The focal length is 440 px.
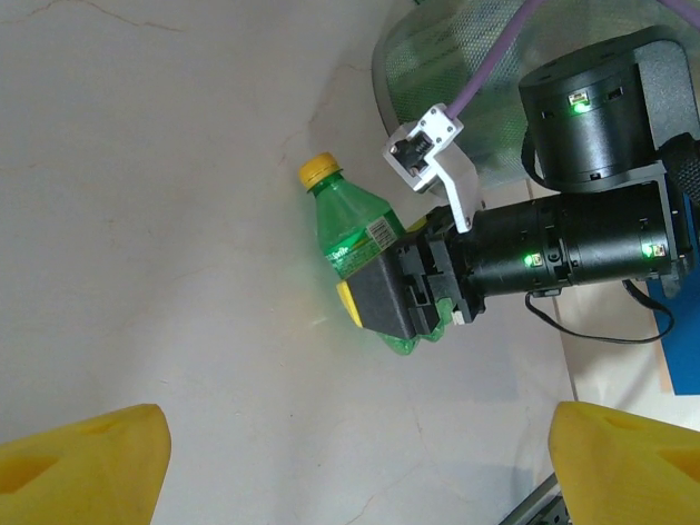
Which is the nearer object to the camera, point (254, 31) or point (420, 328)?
point (420, 328)

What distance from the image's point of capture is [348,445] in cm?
31.9

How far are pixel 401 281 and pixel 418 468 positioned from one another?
0.196 metres

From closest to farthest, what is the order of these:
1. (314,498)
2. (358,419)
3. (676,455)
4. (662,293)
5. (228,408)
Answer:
(676,455) < (228,408) < (314,498) < (358,419) < (662,293)

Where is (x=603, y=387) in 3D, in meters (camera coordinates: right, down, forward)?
(0.427, 0.211, 0.729)

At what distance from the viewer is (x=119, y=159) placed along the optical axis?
242 millimetres

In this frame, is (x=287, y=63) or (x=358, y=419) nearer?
(x=358, y=419)

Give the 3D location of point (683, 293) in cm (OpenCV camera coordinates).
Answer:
(51.4, 4.7, 66.6)

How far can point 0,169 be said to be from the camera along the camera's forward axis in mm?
200

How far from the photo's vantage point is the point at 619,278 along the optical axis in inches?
8.96

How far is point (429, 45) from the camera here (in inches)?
16.65

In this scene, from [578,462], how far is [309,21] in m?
0.421

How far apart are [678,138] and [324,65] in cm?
30.0

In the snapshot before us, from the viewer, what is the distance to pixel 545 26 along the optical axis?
1.138ft

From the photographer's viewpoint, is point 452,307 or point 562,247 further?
point 452,307

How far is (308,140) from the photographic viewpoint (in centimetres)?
36.4

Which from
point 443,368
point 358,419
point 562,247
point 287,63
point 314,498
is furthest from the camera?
point 443,368

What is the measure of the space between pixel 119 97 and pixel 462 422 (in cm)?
39.9

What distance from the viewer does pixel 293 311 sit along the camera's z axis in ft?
1.014

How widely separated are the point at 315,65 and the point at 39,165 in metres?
0.255

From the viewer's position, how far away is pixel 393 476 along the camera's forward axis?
1.134ft

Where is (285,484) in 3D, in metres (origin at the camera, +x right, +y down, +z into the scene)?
(-0.040, 0.139, 0.272)

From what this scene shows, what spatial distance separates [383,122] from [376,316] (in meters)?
0.251
